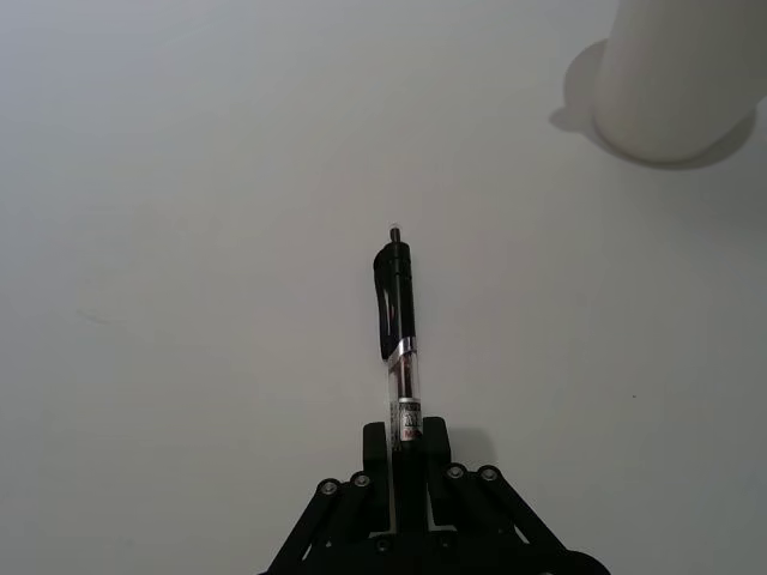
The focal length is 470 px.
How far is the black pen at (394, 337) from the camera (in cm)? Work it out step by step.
Real size ≈ 1.4 cm
Edge pixels: (380, 339), (415, 336)
Apparent size = √((415 - 380)² + (339 - 336)²) = 35 px
Distance = focal length × real size / apparent size = 470 × 1.4 / 35 = 18.8 cm
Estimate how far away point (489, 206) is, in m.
0.22
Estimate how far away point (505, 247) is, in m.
0.21
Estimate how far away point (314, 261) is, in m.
0.21
